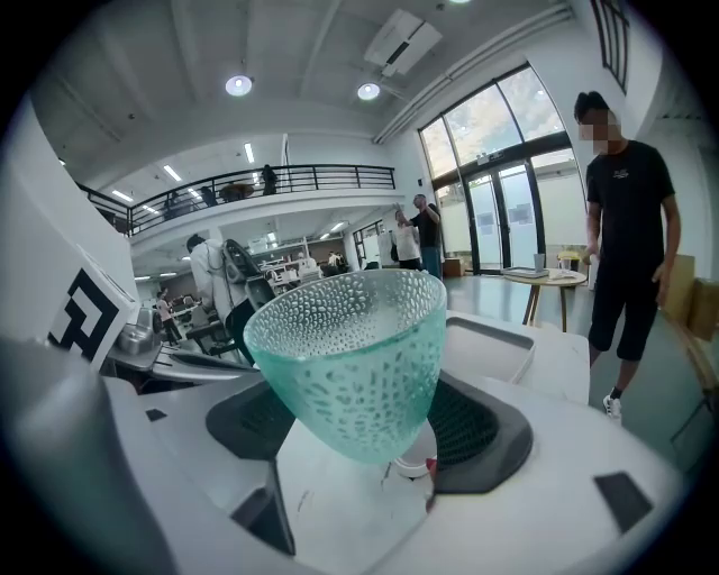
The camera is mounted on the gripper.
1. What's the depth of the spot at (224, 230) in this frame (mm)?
Approx. 3455 mm
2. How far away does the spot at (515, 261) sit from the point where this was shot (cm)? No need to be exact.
Approx. 286 cm
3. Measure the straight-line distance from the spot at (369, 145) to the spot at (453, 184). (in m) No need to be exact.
Approx. 2.96 m
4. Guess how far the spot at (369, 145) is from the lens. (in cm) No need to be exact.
Approx. 452 cm
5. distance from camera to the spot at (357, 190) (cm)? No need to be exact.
Approx. 429 cm
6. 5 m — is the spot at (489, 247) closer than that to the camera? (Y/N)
Y
